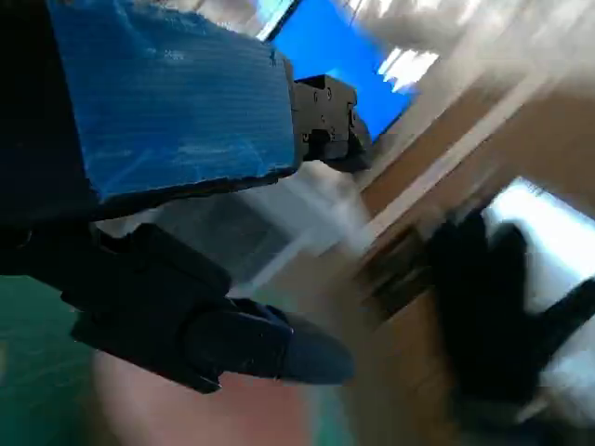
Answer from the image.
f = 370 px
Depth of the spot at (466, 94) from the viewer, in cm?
293.5 cm
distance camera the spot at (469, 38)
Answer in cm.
286.0 cm
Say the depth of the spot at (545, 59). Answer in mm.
2726 mm
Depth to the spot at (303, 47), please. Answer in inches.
66.5 in
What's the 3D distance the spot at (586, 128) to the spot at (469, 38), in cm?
110.7 cm
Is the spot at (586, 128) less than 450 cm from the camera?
Yes
